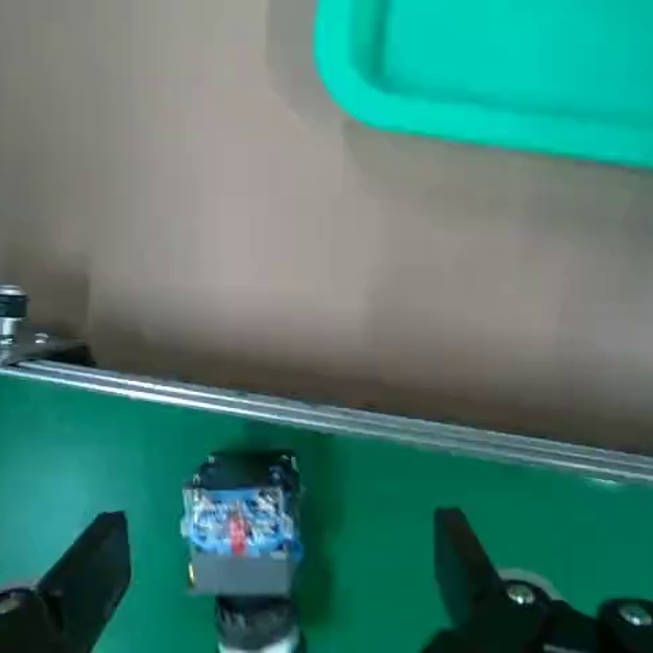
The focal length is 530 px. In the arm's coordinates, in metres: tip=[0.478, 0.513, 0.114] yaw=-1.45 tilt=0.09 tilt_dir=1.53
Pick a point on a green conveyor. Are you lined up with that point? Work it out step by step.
Green conveyor: pixel (422, 517)
Where the gripper would land: (303, 459)
Error right in the image ≈ 0.046 m
Error up in the image ≈ -0.023 m
Image right, in the arm's axes = (cos(yaw), sin(yaw)) = (cos(-1.45), sin(-1.45)) = (0.121, -0.993)
Image up, in the arm's axes = (-sin(yaw), cos(yaw)) = (0.993, 0.121)
Move = error right × image right + error up × image up = 0.046 × (0.121, -0.993) + (-0.023) × (0.993, 0.121) = (-0.017, -0.048) m
Goal = tip + move = (0.478, 0.513) + (-0.017, -0.048) = (0.461, 0.465) m
Distance to move = √((-0.017)² + (-0.048)²) = 0.051 m
Lined up (within 0.02 m)? 0.051 ≥ 0.02, so no
